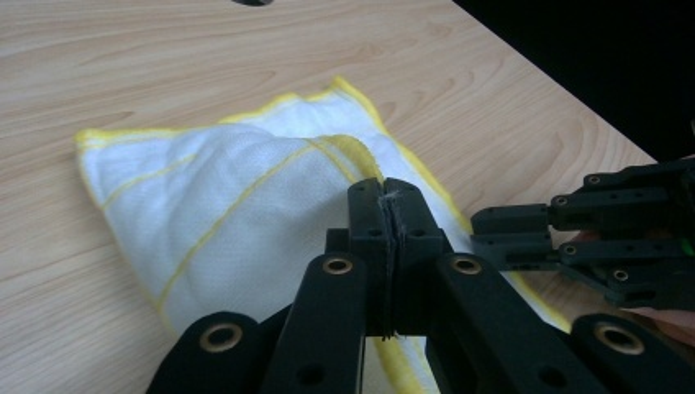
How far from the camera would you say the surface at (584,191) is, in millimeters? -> I'd estimate 192 mm.
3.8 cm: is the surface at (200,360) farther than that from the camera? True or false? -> true
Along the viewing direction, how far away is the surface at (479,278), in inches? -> About 2.7 in from the camera.
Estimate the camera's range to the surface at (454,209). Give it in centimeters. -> 22.6 cm, roughly.
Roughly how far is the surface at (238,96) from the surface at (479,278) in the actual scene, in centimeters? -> roughly 20.6 cm
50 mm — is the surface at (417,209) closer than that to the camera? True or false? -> false
